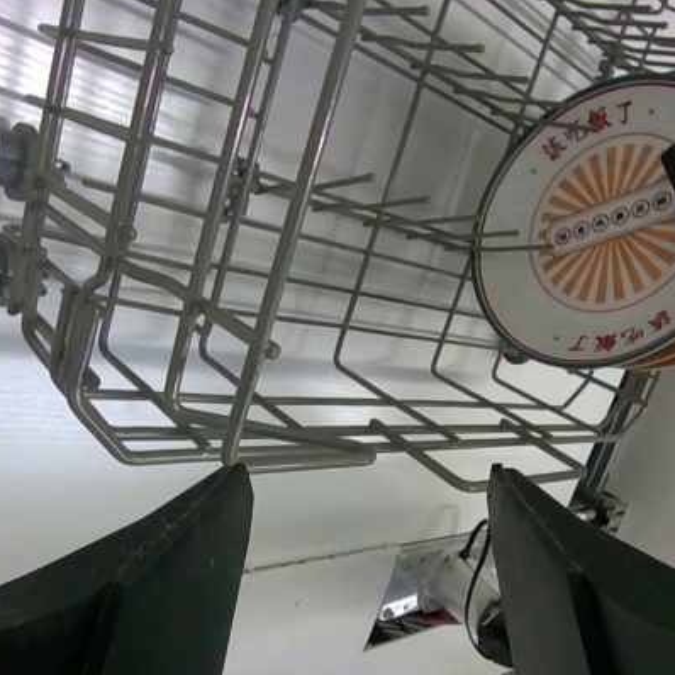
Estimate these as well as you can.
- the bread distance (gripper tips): bread not found
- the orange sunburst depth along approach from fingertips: 301mm
